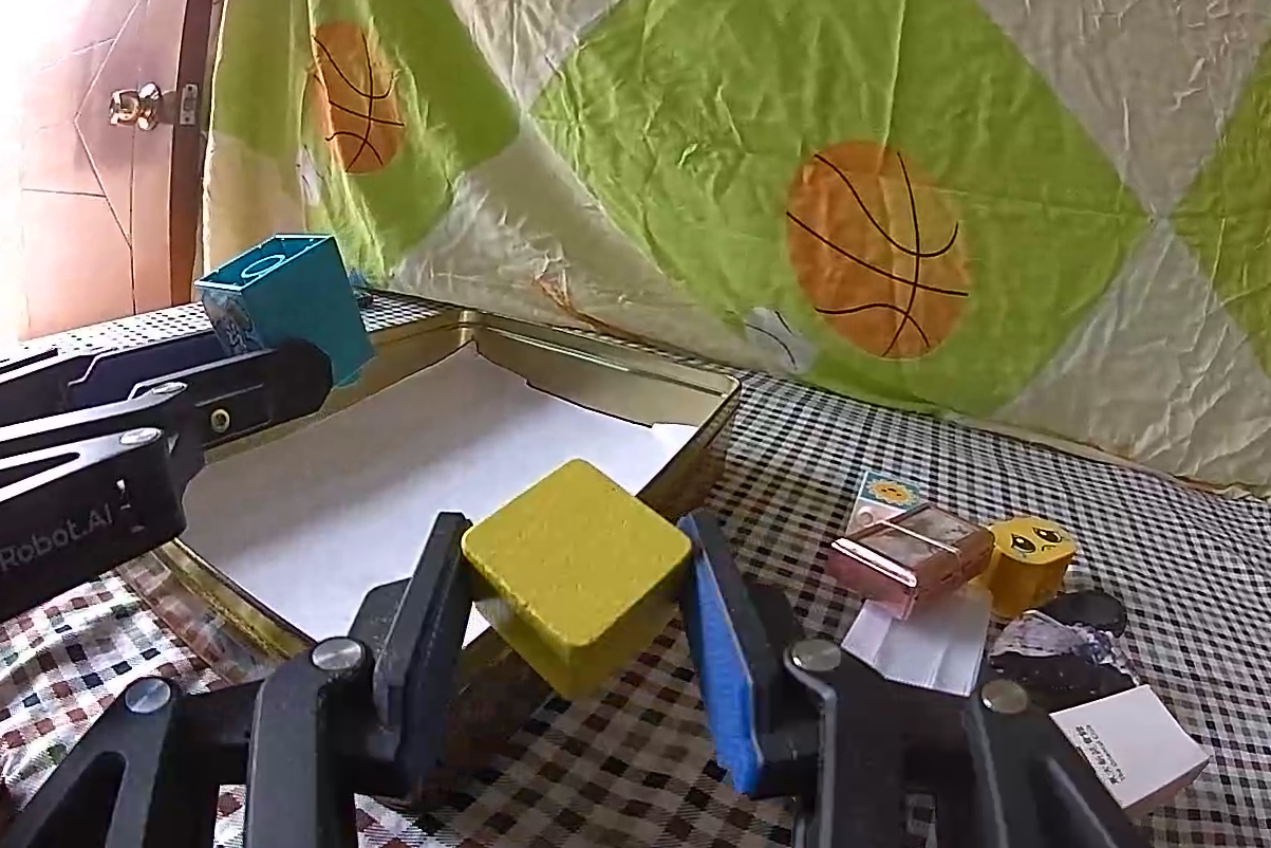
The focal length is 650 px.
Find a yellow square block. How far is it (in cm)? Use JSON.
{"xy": [583, 567], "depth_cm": 10.0}
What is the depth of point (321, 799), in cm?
5.1
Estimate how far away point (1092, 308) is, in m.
0.382
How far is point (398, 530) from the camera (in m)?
0.261
